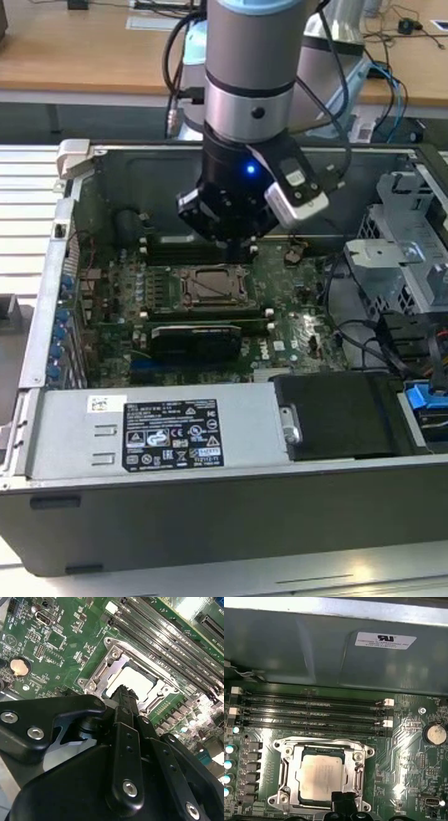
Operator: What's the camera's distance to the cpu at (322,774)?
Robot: 207 mm
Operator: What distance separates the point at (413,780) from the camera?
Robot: 219 mm
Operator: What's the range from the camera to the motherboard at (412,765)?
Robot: 221 mm
